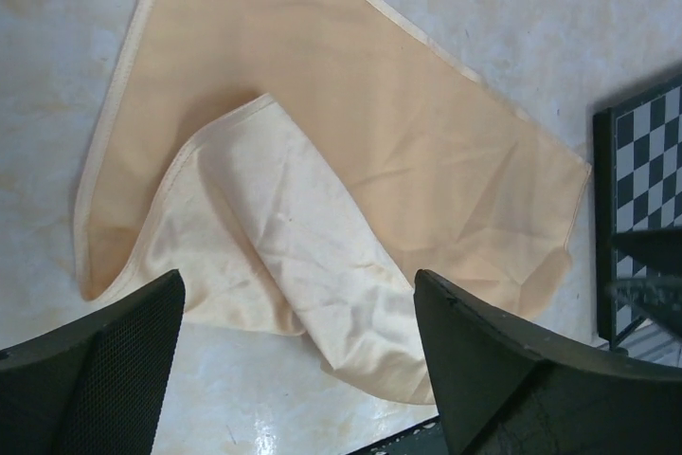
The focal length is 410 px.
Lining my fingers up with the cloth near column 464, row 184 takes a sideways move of 0.148 metres right.
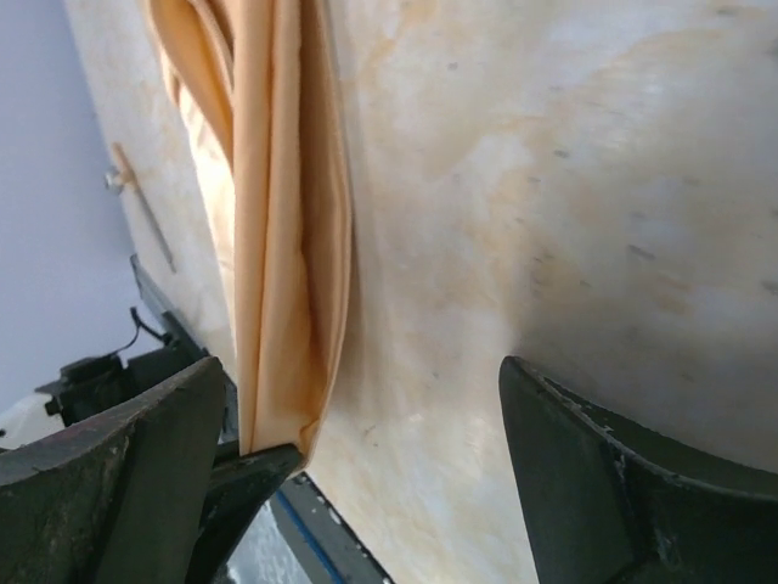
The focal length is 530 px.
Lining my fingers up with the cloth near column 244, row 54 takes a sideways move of 0.041 metres left.
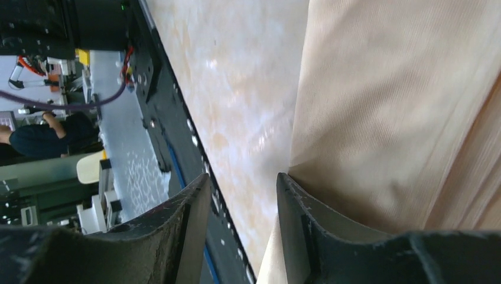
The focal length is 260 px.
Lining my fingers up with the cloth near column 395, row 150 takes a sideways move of 0.059 metres right.
